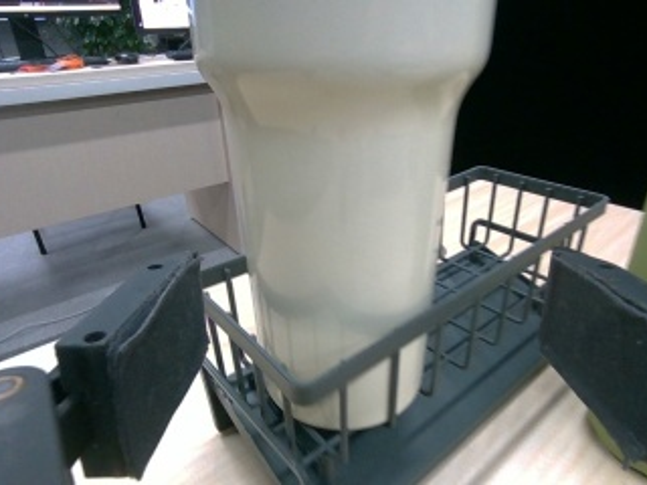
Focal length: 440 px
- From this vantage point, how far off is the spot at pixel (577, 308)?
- 0.09 m.
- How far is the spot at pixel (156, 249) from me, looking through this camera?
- 1.86 m.
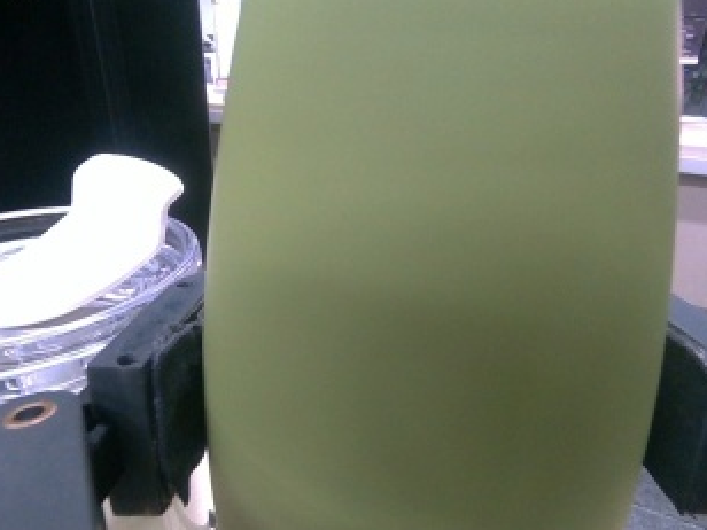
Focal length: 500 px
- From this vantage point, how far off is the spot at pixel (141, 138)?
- 1.38 m.
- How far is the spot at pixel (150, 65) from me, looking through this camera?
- 1.30 m.
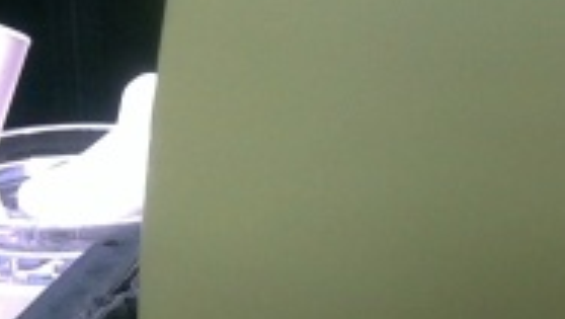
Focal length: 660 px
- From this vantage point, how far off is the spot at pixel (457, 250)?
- 0.05 m.
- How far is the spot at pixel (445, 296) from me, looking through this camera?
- 0.05 m.
